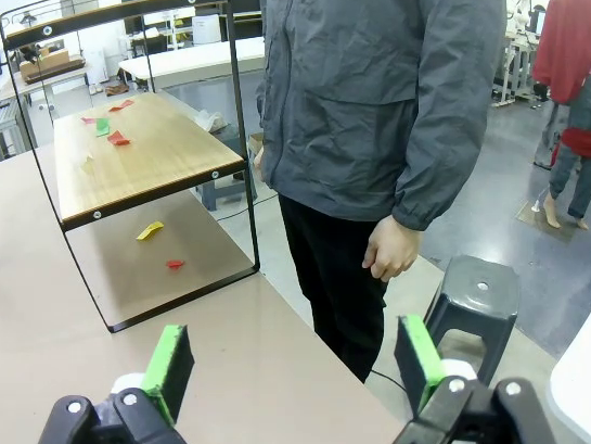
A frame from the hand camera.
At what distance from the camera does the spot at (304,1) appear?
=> Approximately 521 mm
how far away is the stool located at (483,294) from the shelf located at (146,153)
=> Approximately 999 mm
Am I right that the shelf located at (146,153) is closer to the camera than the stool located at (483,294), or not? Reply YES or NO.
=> YES
